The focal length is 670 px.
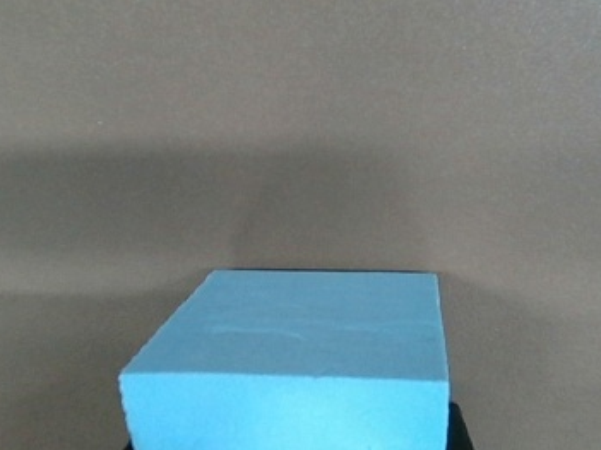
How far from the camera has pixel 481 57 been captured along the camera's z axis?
0.164m

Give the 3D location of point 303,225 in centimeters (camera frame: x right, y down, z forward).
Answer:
(0.1, 0.0, 18.1)

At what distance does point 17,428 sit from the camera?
210mm

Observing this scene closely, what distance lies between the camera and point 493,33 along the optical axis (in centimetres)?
16.2

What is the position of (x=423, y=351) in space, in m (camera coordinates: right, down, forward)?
(0.024, 0.025, 0.130)

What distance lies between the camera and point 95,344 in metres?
0.199

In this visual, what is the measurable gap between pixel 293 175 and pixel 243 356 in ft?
0.205

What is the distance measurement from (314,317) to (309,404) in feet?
0.098

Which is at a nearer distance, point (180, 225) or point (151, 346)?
point (151, 346)

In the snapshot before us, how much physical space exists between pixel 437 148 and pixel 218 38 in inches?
2.53

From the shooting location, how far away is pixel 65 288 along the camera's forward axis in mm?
197

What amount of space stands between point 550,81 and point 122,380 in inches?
4.77

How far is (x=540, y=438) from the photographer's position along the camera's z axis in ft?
0.600

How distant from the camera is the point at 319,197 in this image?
0.178m

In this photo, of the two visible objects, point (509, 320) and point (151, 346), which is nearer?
point (151, 346)

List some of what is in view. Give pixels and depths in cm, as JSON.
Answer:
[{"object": "light blue block", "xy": [293, 414], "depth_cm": 12.3}]

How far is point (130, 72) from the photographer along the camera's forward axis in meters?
0.180

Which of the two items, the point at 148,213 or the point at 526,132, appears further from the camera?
the point at 148,213
